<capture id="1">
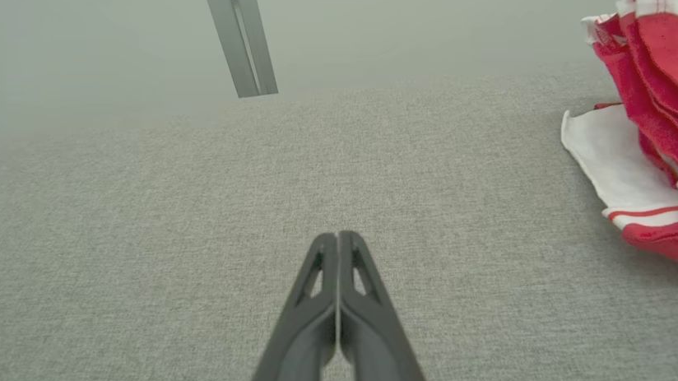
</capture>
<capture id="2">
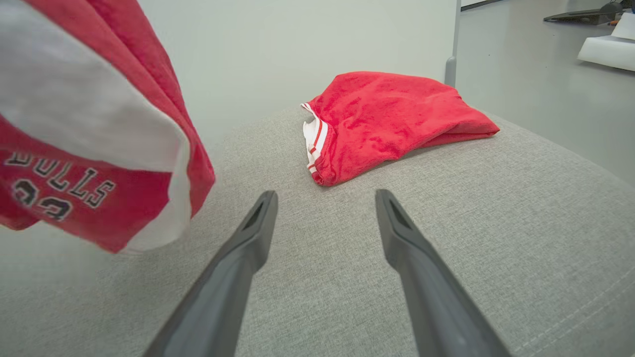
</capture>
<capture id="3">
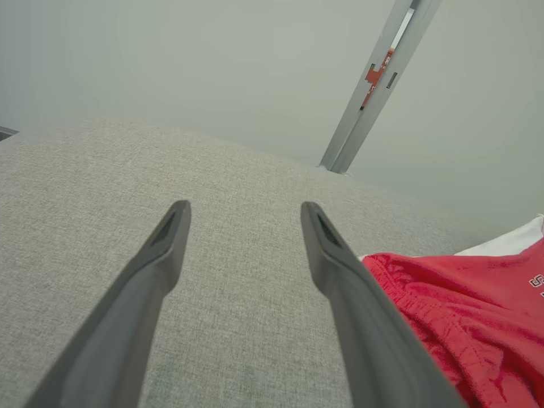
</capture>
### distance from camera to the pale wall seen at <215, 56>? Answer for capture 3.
0.609m

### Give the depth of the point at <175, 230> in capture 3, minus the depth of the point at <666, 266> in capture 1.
-0.111m

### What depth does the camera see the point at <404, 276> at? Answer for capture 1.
0.207m

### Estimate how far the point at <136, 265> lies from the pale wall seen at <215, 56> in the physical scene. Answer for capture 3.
0.649m

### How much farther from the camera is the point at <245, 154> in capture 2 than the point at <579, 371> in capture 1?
0.193m

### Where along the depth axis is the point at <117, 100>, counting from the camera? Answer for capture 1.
0.768m

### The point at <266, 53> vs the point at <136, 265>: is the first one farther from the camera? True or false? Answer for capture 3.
true

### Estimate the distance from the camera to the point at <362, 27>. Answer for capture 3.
0.574m

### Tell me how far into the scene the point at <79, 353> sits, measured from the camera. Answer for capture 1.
0.193m

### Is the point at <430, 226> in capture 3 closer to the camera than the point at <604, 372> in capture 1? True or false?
false

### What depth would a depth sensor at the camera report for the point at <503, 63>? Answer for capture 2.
1.425m

